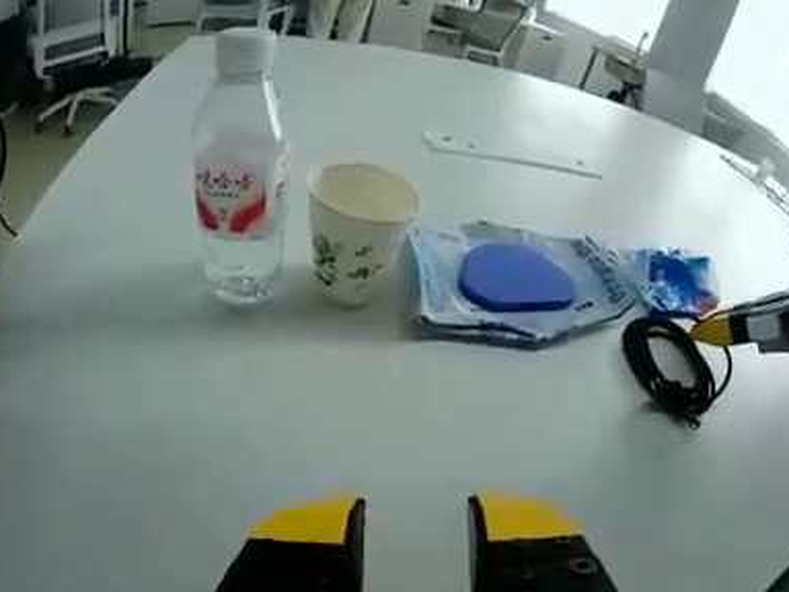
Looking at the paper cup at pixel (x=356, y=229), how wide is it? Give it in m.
0.060 m.
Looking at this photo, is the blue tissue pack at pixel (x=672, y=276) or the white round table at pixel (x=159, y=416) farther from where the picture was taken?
The blue tissue pack.
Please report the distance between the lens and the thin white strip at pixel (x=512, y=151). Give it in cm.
58.5 cm.
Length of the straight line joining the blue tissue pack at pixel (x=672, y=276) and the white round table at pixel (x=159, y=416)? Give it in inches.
19.2 in.
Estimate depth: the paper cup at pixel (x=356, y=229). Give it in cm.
25.0 cm.
